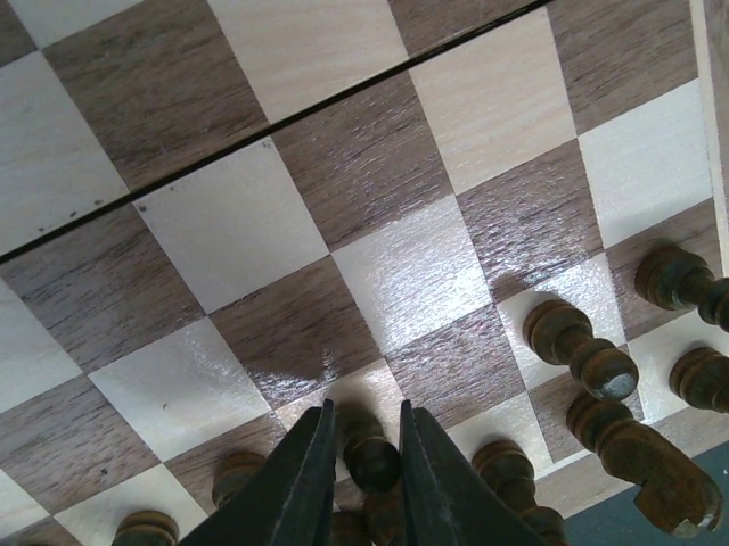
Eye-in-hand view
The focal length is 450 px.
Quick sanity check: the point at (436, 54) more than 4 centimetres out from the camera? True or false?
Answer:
True
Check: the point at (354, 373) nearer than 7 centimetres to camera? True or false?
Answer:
False
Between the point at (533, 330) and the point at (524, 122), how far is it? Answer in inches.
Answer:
Approximately 2.0 inches
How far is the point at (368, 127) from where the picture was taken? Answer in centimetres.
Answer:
Approximately 9.1 centimetres
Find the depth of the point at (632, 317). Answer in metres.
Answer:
Approximately 0.119 metres
